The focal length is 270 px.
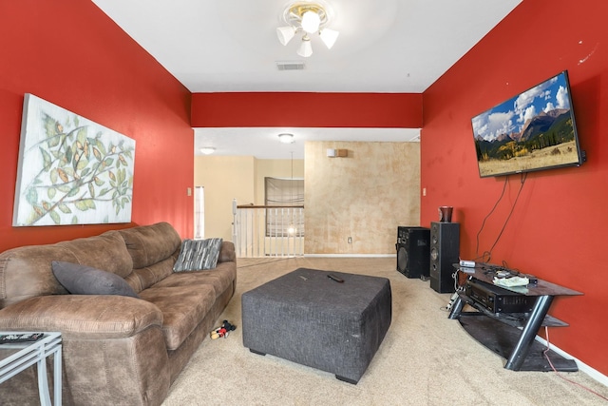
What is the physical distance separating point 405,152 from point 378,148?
56 cm

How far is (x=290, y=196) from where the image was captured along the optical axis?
8.34 metres

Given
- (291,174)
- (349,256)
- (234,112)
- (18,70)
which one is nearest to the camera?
(18,70)

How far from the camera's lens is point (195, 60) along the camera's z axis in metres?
3.32

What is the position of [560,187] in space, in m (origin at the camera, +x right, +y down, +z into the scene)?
(1.88, -0.11, 1.94)

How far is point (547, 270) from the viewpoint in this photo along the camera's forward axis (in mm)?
2035

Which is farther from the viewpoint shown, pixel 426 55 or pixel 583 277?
pixel 426 55

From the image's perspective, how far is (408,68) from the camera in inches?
139

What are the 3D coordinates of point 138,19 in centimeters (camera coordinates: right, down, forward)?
(-160, -177, 256)

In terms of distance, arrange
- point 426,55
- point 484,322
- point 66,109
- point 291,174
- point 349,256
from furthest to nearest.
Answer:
point 291,174 > point 349,256 > point 426,55 > point 484,322 > point 66,109

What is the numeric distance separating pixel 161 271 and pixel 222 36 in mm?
2496

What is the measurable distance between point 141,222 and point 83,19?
6.37ft

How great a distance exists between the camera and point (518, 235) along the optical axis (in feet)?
7.63

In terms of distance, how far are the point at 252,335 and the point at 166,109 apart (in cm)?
316

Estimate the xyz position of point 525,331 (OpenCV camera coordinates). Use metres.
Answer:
(1.47, 0.85, 1.76)

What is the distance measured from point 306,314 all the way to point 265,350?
1.55 ft

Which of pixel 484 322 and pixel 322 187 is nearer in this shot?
pixel 484 322

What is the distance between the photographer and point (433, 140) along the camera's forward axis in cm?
398

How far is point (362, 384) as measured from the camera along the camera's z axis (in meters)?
1.61

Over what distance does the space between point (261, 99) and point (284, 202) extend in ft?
14.3

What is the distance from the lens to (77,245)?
1813 mm

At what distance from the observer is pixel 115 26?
2602 mm

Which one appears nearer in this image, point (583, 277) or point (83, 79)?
point (583, 277)
